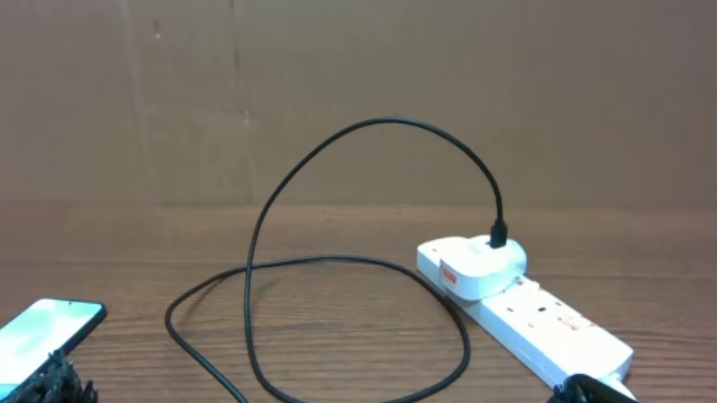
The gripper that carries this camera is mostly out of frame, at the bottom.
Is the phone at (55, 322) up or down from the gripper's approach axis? down
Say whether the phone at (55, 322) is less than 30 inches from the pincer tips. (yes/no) yes
